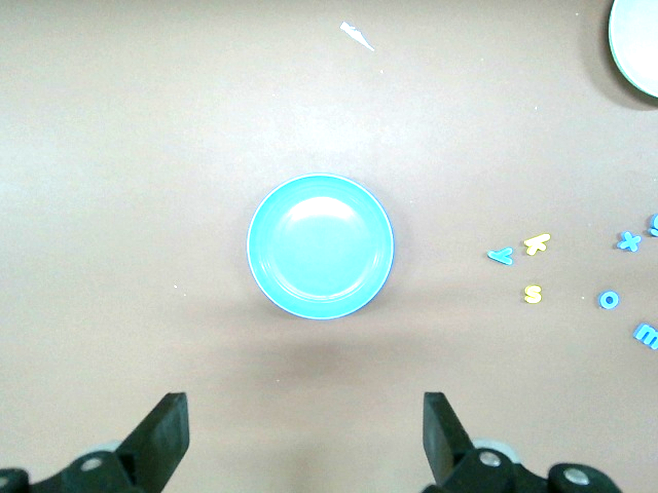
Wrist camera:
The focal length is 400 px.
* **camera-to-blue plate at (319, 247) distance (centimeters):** 56
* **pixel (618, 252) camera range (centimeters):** 56
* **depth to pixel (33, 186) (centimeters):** 56
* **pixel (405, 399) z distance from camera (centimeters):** 59
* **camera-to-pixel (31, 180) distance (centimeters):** 56
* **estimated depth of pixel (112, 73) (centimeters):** 54
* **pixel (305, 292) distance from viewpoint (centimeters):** 56
